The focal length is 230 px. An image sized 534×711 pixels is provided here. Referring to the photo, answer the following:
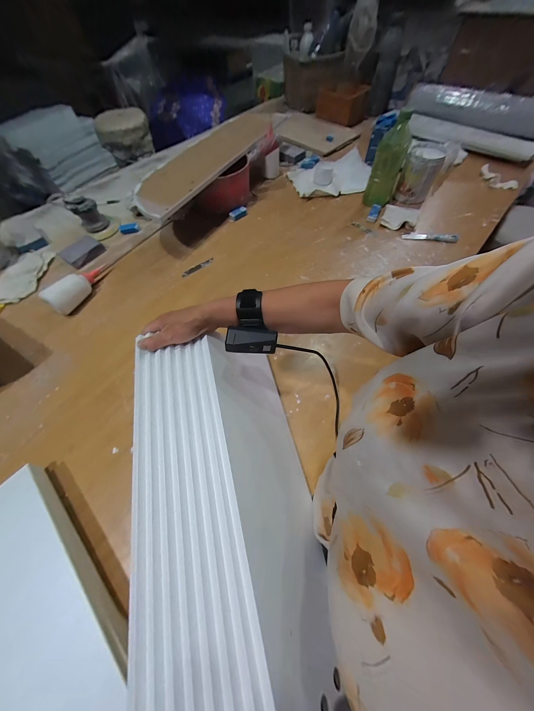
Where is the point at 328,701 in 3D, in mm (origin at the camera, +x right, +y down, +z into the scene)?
(59, 336, 220)

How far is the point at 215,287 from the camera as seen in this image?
0.595m

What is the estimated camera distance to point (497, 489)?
12.9 centimetres

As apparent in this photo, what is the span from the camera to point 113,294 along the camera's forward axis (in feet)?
1.896

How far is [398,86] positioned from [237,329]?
1.717 metres

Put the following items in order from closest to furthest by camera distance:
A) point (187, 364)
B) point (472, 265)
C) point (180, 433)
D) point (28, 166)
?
1. point (472, 265)
2. point (180, 433)
3. point (187, 364)
4. point (28, 166)

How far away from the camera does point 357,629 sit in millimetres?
148

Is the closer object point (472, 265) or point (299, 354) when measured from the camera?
point (472, 265)

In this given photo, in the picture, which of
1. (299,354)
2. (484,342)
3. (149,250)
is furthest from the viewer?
(149,250)

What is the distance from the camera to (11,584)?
1.050ft

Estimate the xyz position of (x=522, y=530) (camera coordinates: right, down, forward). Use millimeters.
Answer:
(126, 86, 112)

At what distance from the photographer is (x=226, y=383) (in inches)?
13.13

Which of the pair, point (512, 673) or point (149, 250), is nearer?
point (512, 673)

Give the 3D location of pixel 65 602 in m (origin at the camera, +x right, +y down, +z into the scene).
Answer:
(-0.297, 0.365, 0.336)

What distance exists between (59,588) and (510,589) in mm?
541

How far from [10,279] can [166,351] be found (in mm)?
637

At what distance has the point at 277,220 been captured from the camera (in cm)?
71.5

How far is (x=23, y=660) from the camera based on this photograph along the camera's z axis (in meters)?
0.287

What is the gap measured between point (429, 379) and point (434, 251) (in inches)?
24.34

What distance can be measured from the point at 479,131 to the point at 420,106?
24.5cm

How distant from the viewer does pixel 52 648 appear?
304mm

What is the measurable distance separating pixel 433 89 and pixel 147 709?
5.696 ft

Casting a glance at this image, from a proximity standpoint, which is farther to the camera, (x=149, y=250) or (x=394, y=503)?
(x=149, y=250)
